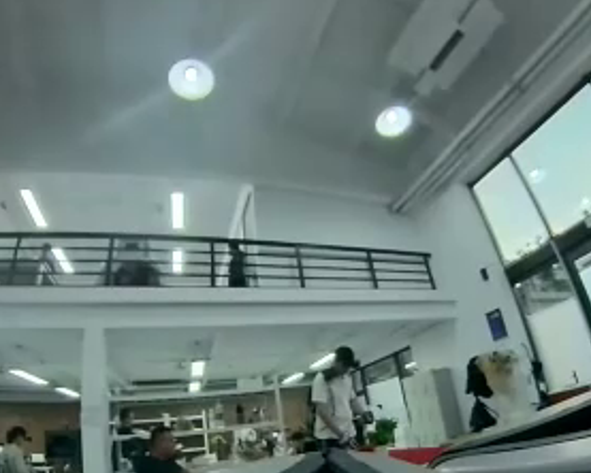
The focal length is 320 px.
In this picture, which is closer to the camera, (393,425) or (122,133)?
(393,425)

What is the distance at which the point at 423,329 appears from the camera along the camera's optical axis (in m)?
5.52

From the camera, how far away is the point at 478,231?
499.0 centimetres

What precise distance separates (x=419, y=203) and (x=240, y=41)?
14.006ft

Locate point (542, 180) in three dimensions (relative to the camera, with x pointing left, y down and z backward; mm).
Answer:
(-3685, -982, -4153)

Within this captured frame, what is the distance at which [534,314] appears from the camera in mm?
4008

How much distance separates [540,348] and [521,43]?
14.634 feet

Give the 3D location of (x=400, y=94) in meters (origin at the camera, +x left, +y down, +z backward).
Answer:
(-1.684, -2.389, -5.100)

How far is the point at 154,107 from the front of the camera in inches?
190.63

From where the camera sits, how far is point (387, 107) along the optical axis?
5262mm

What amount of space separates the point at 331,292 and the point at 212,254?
177.3cm

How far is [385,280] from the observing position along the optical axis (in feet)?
17.49

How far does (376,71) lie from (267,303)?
3864 millimetres

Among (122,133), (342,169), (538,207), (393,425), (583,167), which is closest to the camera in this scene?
(393,425)

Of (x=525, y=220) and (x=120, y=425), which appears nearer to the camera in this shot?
(x=120, y=425)

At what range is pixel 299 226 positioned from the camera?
214.72 inches

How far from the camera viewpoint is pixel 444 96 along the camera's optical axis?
508.1cm

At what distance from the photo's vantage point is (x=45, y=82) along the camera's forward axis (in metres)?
4.13

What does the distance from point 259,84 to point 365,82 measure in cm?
163.6

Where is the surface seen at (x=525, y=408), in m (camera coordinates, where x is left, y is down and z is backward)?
(-3.081, 2.193, -3.292)

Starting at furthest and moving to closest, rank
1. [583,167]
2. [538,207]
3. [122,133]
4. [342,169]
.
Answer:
[342,169] → [122,133] → [538,207] → [583,167]

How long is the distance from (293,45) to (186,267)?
3.48 meters

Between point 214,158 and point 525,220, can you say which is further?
point 214,158
